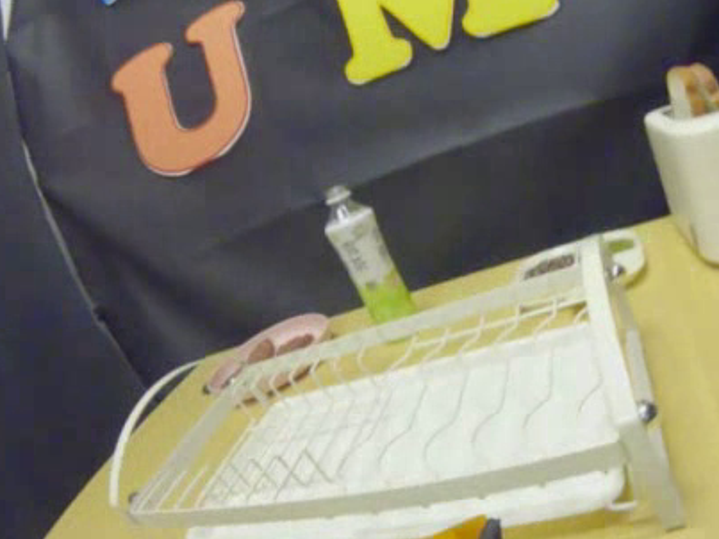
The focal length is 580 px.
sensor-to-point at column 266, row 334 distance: 931 millimeters
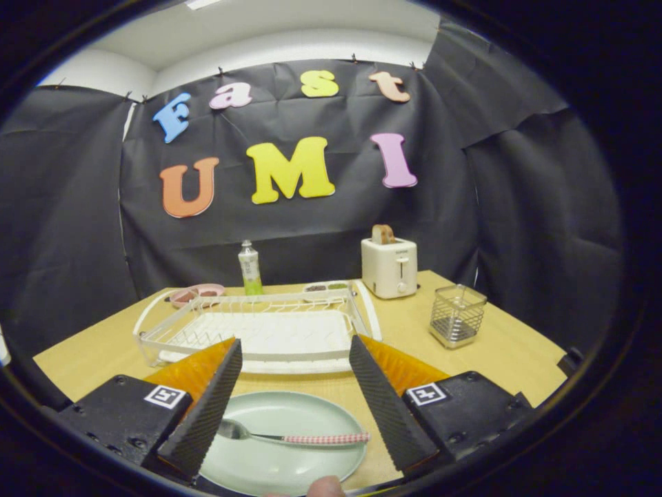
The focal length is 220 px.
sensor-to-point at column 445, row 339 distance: 336 millimeters
